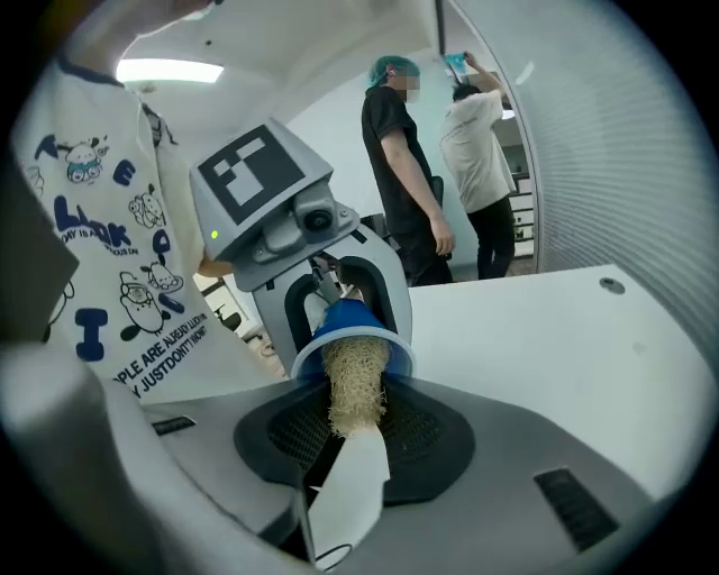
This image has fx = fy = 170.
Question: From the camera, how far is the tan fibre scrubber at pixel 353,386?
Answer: 88 millimeters from the camera.

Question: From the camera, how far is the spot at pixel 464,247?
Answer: 1582 millimeters from the camera.

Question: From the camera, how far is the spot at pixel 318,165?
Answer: 92 millimeters from the camera.

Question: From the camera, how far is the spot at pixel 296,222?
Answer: 105 millimeters from the camera.

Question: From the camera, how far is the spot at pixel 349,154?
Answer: 1546 millimeters from the camera.

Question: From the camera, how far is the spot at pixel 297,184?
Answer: 89 millimeters from the camera.

